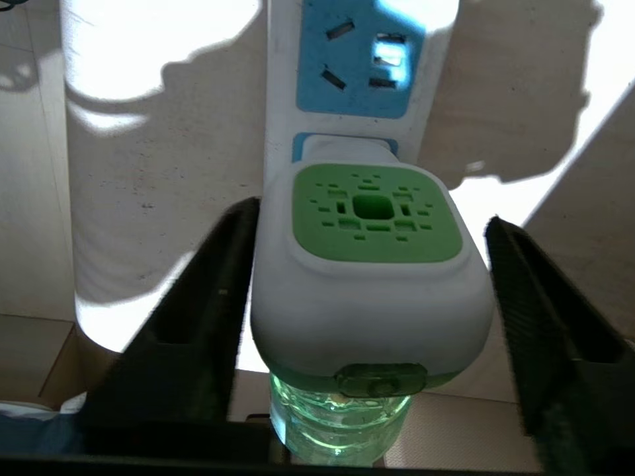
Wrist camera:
Of the two, pixel (365,73) and pixel (150,340), the farther is pixel (365,73).
Comparing pixel (42,101) with pixel (633,76), the nearer to the camera is pixel (633,76).
Of pixel (560,53) and pixel (104,178), the more distant from the viewpoint is pixel (104,178).
The distance between the lens and pixel (617,131) is 17 centimeters.
Measured point to point, pixel (42,101) and pixel (617,131) are 108 centimeters apart.
The distance of pixel (560,53) from pixel (633,76) is about 3 centimeters.
